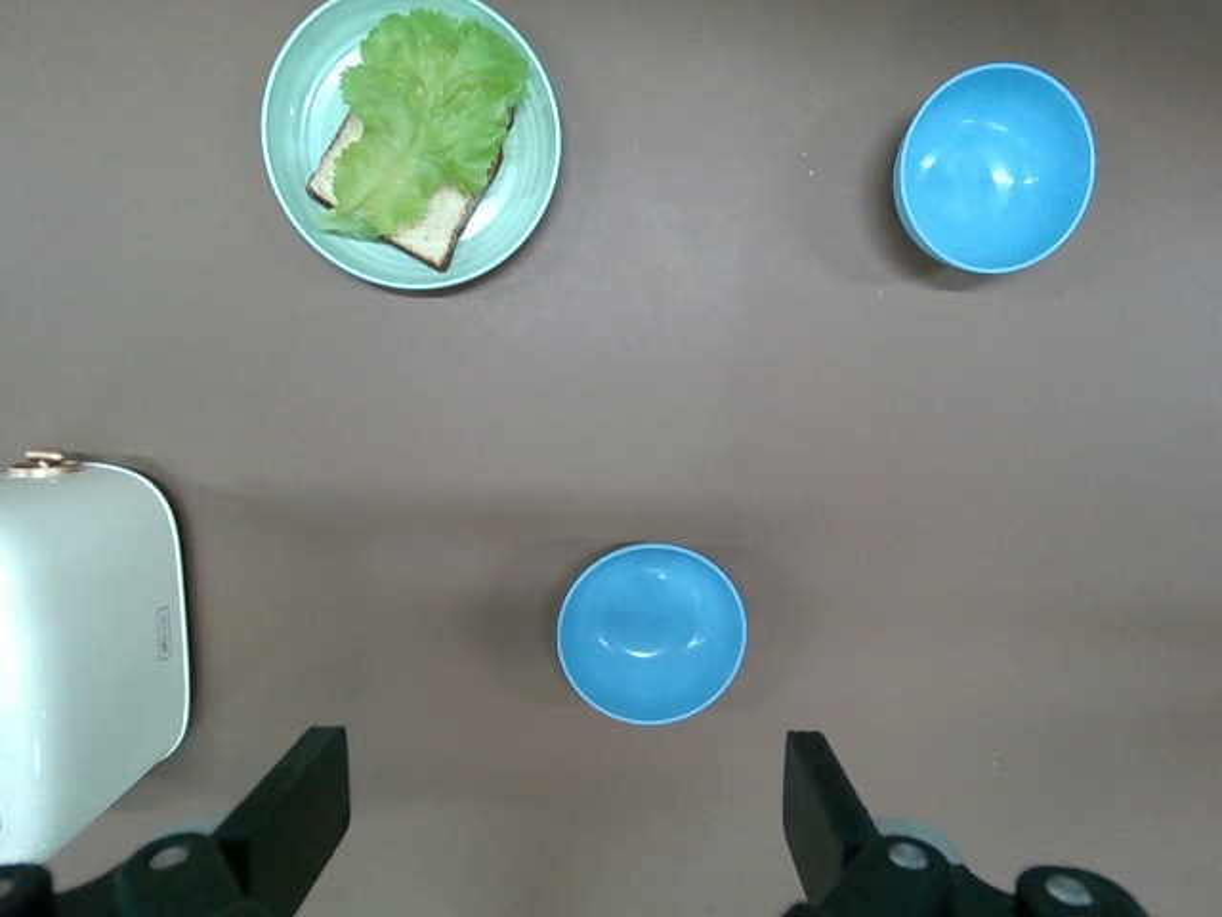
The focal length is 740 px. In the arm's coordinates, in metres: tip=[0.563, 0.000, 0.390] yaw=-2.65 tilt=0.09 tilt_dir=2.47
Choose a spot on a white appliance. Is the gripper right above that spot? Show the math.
White appliance: at (96, 667)
Going straight down, the gripper lands at: (584, 460)
Gap right in the image ≈ -0.297 m
Gap up in the image ≈ -0.101 m
Image right, in the arm's axes = (cos(yaw), sin(yaw)) = (cos(-2.65), sin(-2.65)) = (-0.882, -0.472)
Image up, in the arm's axes = (-sin(yaw), cos(yaw)) = (0.472, -0.882)
Move = gap right × image right + gap up × image up = -0.297 × (-0.882, -0.472) + (-0.101) × (0.472, -0.882) = (0.214, 0.229) m
New position = tip + move = (0.563, 0.000) + (0.214, 0.229) = (0.777, 0.229) m
Length of the move = √(0.214² + 0.229²) = 0.313 m
Lined up (within 0.02 m)? 0.313 ≥ 0.02, so no
